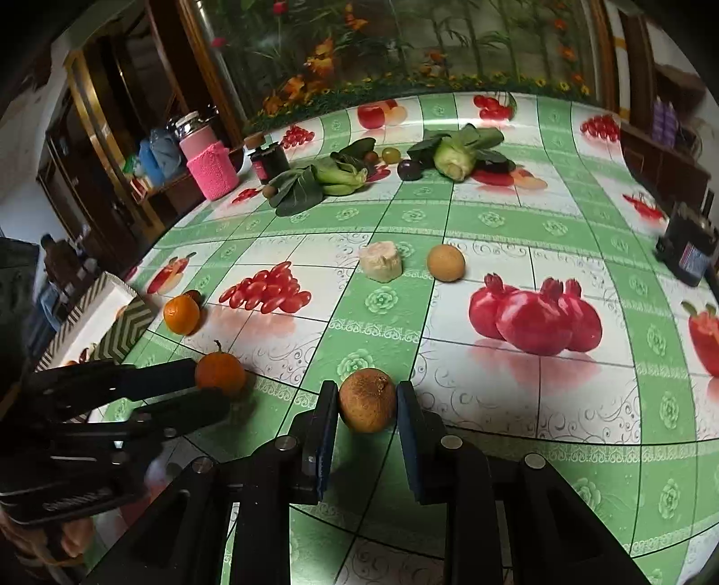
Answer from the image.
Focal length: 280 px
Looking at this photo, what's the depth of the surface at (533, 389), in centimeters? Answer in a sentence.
Relative to the camera, the surface at (533, 389) sits at a depth of 11.7 cm.

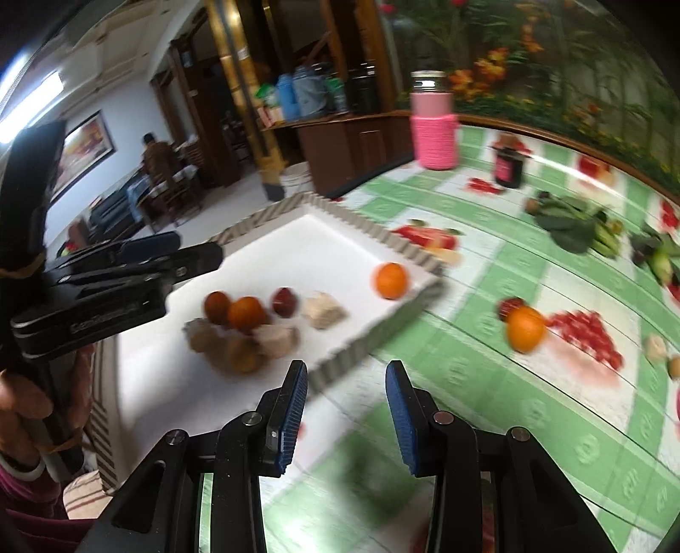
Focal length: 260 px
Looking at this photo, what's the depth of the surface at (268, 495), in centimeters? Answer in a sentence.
Relative to the camera, the surface at (268, 495) sits at a depth of 13.3 cm.

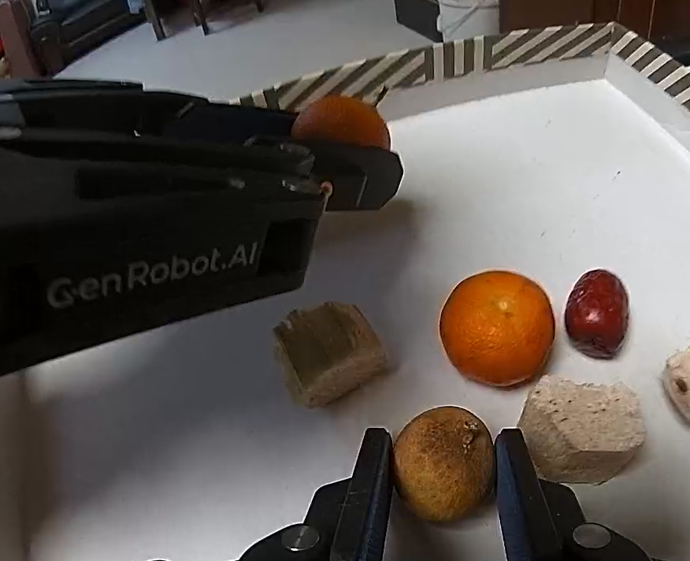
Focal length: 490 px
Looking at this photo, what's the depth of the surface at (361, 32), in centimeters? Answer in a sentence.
Relative to the camera, the surface at (361, 32) sits at a depth of 220.6 cm.

